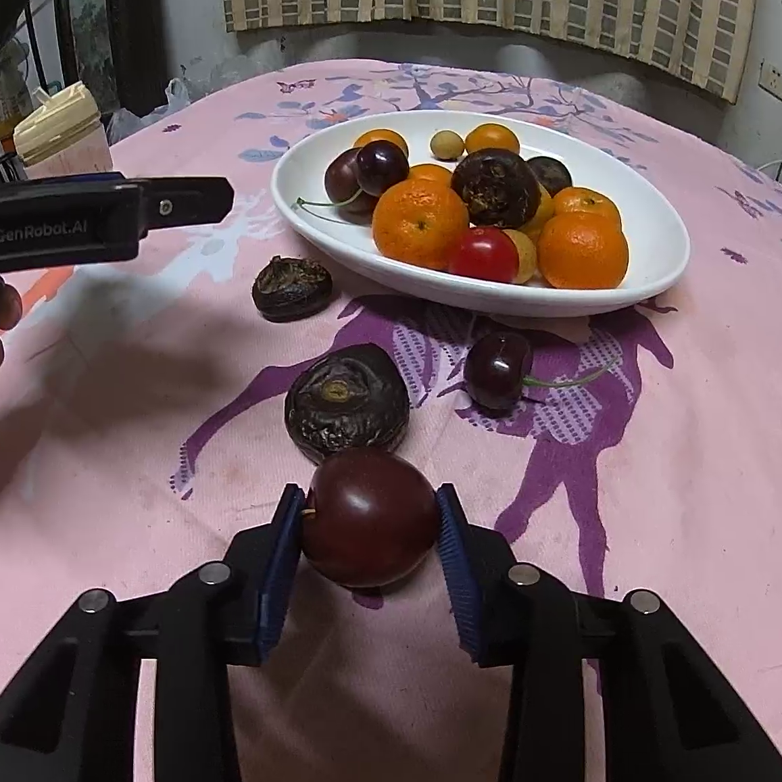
Would a gripper nudging the pink cloth at pixel column 715, row 426 straight to the image's closest side edge push it right or left?
right

A robot must reject the incorrect claim about distance to the camera. Which does it reject: the red cherry tomato at pixel column 486, row 255 is nearer or the dark cherry at pixel column 370, row 526 is nearer?
the red cherry tomato is nearer

